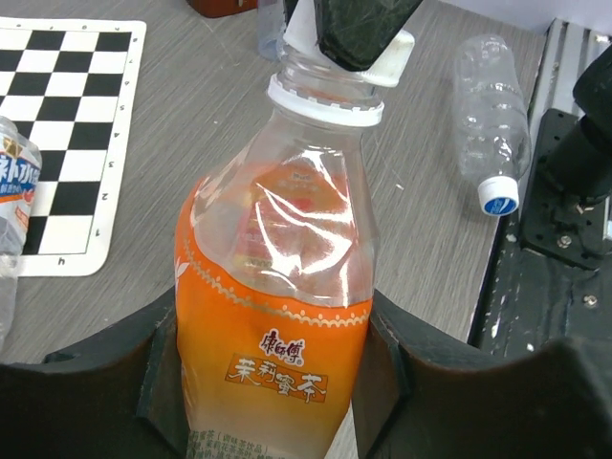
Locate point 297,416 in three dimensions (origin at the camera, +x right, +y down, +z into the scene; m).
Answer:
(-0.002, 0.047, 0.103)

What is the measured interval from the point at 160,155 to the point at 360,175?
12.63 inches

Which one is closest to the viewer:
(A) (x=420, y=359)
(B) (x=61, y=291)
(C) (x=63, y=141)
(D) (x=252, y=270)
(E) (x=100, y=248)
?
(A) (x=420, y=359)

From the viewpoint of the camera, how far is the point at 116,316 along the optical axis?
0.987 feet

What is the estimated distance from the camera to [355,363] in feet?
0.34

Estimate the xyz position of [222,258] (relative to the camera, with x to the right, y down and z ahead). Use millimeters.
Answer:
(-20, 7, 96)

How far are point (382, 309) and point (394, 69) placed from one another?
0.06 m

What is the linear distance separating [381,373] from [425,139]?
1.277 feet

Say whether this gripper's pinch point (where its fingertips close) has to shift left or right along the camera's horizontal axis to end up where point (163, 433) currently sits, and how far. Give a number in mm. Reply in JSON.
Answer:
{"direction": "left", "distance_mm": 19}

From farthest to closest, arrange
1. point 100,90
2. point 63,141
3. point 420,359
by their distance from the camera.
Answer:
point 100,90, point 63,141, point 420,359

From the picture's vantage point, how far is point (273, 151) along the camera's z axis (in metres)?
0.10

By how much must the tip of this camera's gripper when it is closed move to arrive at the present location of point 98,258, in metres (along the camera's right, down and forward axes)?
(-0.155, 0.005, 0.173)

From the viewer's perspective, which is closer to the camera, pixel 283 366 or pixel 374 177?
pixel 283 366

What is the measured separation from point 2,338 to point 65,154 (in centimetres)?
17.8

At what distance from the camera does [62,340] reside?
0.939ft

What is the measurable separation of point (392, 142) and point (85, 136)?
0.31 m

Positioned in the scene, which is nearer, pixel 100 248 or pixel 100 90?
pixel 100 248

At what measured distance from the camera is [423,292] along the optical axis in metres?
0.35

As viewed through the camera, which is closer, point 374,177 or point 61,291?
point 61,291

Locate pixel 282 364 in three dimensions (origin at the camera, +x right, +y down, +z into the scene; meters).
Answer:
(-0.006, 0.032, 0.097)

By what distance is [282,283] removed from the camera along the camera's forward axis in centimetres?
9.4

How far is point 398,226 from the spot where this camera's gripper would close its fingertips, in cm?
25.0

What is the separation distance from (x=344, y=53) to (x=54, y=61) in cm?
47.4

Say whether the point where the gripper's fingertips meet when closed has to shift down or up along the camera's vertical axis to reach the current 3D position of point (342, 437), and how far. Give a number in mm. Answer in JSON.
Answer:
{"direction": "down", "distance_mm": 123}

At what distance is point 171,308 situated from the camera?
0.344 feet

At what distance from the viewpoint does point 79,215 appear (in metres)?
0.34

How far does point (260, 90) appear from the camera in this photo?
1.478 feet
